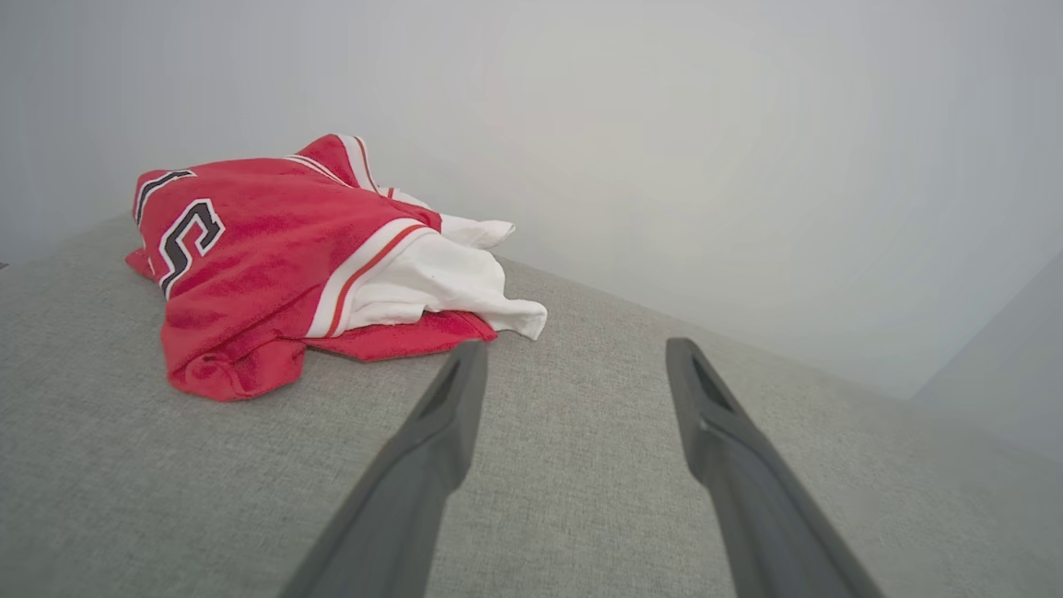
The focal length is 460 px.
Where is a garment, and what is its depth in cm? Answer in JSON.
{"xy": [290, 263], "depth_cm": 23.0}
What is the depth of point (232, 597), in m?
0.157
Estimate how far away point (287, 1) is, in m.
0.464
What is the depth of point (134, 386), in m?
0.207
